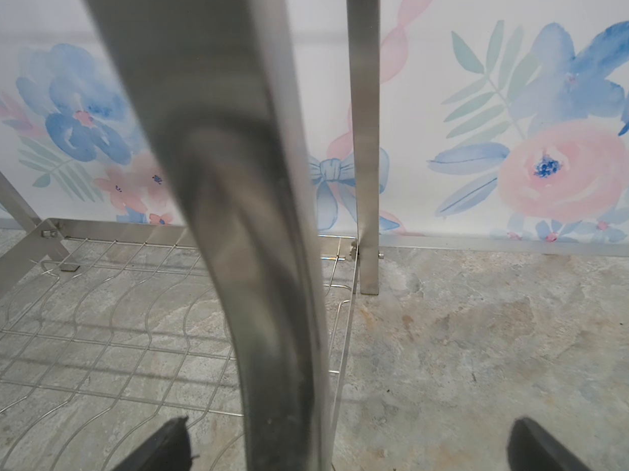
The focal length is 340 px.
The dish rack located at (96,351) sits 36.3 cm from the gripper's fingertips.
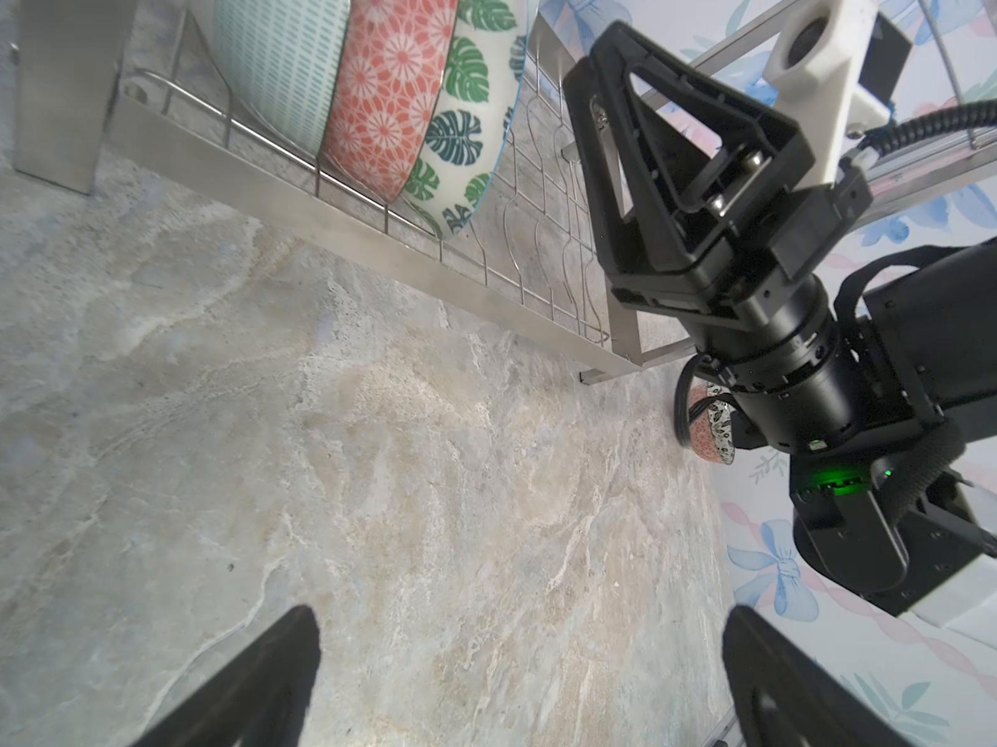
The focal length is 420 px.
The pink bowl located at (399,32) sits 19.2 cm from the gripper's fingertips.
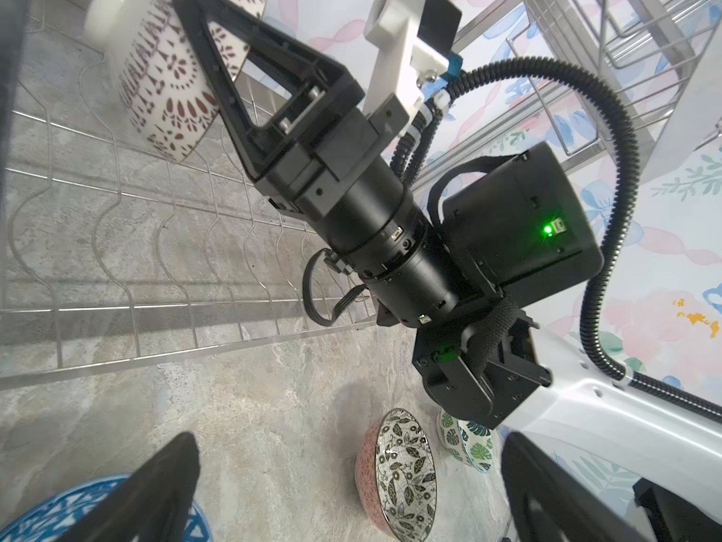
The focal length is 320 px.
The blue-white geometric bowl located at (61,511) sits 16.4 cm from the gripper's fingertips.
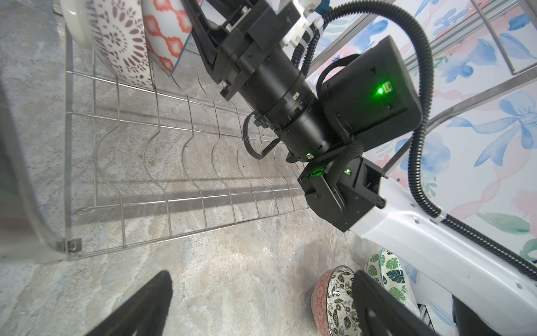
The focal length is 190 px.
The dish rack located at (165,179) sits 20.0 cm from the gripper's fingertips.
